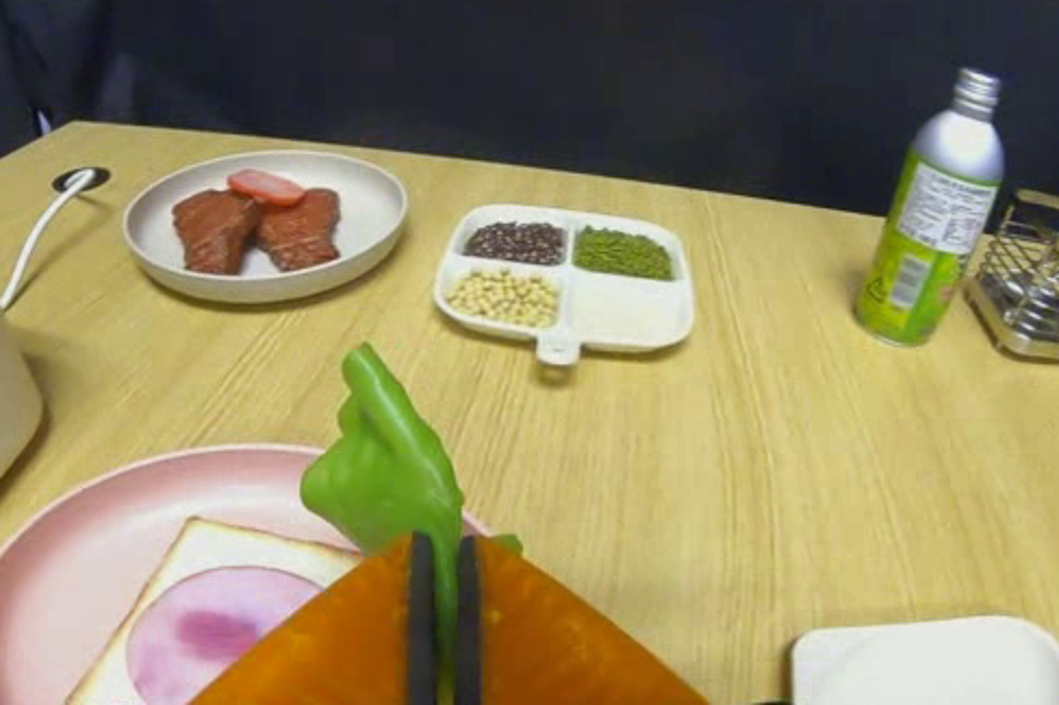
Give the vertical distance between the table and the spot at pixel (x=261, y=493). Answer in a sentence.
Its height is 1.0 inches.
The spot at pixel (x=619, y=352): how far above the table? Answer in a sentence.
It's 0.0 inches up.
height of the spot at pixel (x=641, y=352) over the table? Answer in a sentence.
It's 0.0 inches up.
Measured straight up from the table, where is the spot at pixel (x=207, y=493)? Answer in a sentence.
It's 1.2 inches up.
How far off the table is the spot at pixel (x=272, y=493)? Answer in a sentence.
It's 1.0 inches up.
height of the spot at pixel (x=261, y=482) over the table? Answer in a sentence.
Its height is 1.2 inches.
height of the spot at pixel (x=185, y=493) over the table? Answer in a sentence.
It's 1.3 inches up.
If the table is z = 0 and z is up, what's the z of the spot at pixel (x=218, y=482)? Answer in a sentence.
Its height is 1.3 inches.
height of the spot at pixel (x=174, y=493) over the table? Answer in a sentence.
It's 1.3 inches up.
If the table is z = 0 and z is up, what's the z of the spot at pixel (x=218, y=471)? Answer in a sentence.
Its height is 1.5 inches.
